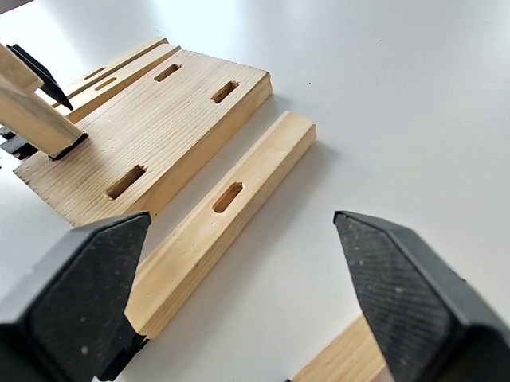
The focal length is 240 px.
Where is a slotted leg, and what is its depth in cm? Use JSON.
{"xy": [239, 187], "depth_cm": 18.8}
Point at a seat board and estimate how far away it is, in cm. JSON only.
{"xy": [158, 126], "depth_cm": 22.4}
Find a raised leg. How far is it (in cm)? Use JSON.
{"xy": [33, 111], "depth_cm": 19.6}
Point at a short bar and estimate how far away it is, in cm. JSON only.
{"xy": [342, 362], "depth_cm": 12.5}
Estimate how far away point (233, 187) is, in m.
0.187
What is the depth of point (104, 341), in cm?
6.9
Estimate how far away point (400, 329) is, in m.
0.063
